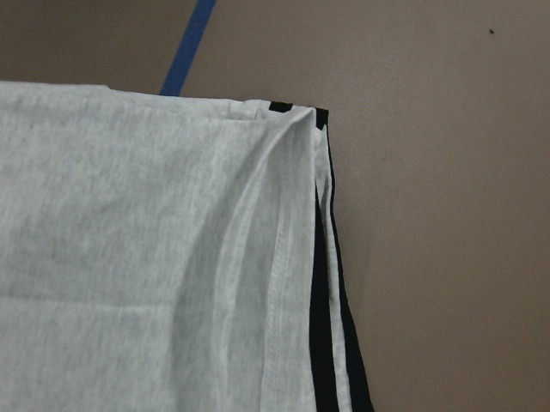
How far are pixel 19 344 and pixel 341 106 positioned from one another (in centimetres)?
20.7

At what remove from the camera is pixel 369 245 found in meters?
0.23

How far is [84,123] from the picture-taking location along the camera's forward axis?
0.624 ft

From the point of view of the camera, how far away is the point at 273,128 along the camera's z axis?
0.660ft

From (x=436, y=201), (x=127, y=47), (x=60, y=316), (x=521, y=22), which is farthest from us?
(x=521, y=22)

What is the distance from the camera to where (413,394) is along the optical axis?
21.3cm

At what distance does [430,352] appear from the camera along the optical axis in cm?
22.1

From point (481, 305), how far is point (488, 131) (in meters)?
0.11

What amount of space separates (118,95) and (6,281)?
104 mm

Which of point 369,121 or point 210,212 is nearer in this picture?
point 210,212

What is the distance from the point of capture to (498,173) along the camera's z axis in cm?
25.7

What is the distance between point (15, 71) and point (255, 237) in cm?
15.1

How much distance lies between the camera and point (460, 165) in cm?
25.1

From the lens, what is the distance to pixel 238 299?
0.20m

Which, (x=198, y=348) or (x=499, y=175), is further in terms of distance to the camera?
(x=499, y=175)

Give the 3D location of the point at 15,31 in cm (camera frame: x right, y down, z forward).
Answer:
(-13.8, -9.2, 20.9)

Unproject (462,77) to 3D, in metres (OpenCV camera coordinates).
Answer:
(0.125, -0.086, 0.267)

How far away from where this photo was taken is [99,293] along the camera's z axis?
0.609ft

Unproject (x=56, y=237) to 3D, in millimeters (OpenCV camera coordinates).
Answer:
(-99, 15, 179)

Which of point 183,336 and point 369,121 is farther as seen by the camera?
point 369,121

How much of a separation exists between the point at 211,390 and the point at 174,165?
4.33 inches

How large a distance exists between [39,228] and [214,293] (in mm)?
85

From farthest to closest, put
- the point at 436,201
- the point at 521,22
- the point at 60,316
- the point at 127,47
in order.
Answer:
1. the point at 521,22
2. the point at 436,201
3. the point at 127,47
4. the point at 60,316
